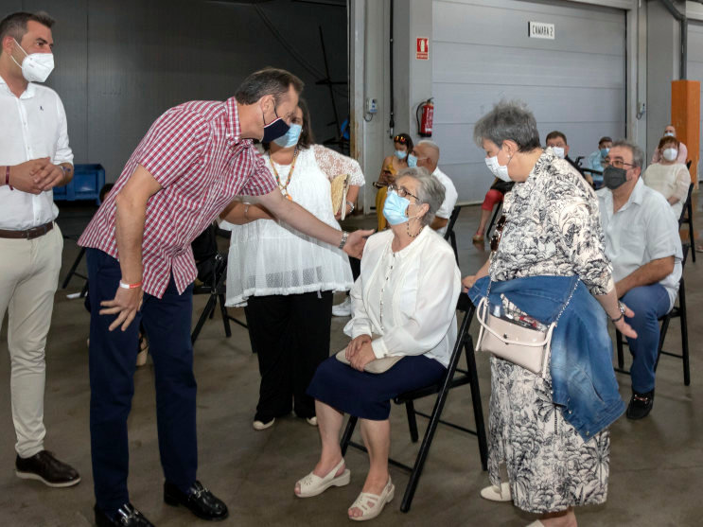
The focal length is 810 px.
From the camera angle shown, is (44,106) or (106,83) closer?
(44,106)

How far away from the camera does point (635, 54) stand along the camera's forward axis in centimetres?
1458

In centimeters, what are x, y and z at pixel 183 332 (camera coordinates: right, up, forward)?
(-55, -23, 266)

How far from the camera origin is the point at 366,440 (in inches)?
113

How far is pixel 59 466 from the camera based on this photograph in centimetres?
308

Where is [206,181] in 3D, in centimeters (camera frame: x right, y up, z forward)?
(-44, 25, 246)

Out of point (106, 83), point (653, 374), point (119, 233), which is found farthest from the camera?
point (106, 83)

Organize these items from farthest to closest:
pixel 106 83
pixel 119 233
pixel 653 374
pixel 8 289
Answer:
pixel 106 83 → pixel 653 374 → pixel 8 289 → pixel 119 233

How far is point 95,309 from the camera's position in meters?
2.50

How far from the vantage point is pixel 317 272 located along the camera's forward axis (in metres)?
3.48

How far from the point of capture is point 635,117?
14705 mm

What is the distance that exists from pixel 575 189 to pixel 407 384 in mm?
990

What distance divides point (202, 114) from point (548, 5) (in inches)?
473

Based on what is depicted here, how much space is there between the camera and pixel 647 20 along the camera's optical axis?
14634mm

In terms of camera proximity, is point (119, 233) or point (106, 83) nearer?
point (119, 233)

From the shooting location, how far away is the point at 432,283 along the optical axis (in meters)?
2.88

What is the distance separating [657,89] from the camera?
14.6m

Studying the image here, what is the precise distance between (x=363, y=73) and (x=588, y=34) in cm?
509

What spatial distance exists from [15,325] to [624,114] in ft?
44.8

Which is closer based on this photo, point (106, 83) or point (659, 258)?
point (659, 258)

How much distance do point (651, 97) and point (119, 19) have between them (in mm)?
9521

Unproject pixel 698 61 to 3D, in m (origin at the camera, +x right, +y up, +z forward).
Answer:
(6.82, 3.98, 15.57)

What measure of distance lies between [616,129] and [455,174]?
4.12 meters
